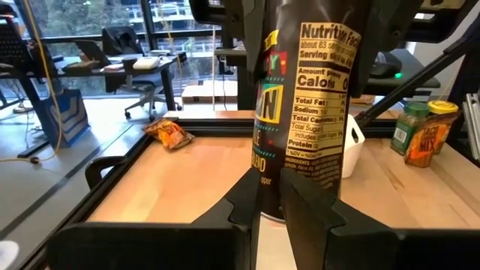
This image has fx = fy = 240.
Query: For a two-finger grasp, how wide is the spice jar at pixel (412, 118), in centimeters? A rough figure will do.
Result: 4 cm.
Query: Let me know the length of the spice jar at pixel (412, 118). Use centimeters. A rough figure will do.
Result: 11 cm.
